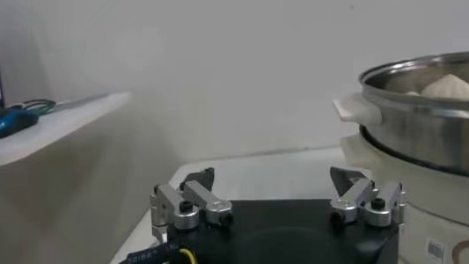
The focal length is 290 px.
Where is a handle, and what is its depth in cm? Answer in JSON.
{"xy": [357, 111], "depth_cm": 33.9}
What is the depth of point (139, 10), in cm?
66.5
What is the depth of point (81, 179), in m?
0.790
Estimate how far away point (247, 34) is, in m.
0.661
